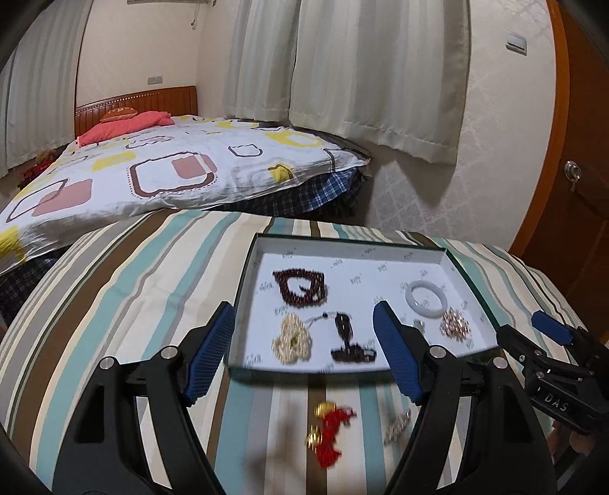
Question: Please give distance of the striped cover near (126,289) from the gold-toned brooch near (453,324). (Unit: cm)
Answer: I get 43.9 cm.

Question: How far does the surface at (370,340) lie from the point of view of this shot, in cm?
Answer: I'd estimate 24.3 cm.

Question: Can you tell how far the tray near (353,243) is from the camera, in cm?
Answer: 35.4 cm from the camera.

